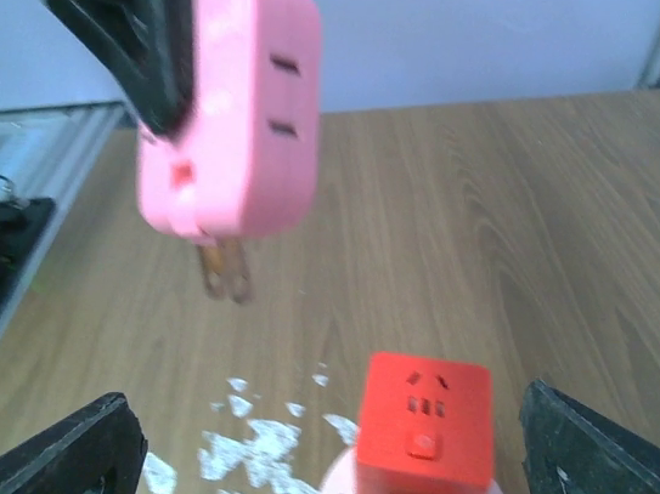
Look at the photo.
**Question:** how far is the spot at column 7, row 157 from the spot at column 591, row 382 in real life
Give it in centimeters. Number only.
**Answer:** 65.1

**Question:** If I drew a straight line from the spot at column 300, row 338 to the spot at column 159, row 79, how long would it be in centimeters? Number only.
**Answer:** 27.2

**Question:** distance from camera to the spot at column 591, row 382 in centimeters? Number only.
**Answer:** 31.6

